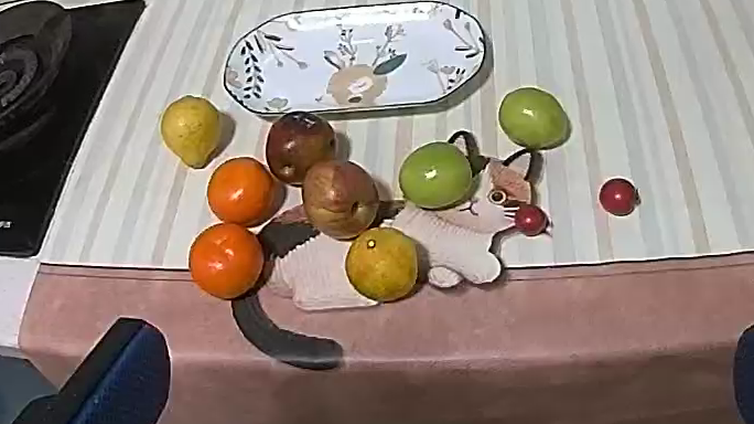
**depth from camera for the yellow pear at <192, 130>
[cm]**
63.5 cm.

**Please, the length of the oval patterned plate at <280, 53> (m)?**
0.294 m.

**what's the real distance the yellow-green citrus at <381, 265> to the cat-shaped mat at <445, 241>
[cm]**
8.1 cm.

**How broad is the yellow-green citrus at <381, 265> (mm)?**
62 mm.

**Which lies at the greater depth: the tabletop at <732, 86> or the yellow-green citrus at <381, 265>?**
The tabletop.

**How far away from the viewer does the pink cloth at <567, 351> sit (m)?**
0.511 m.

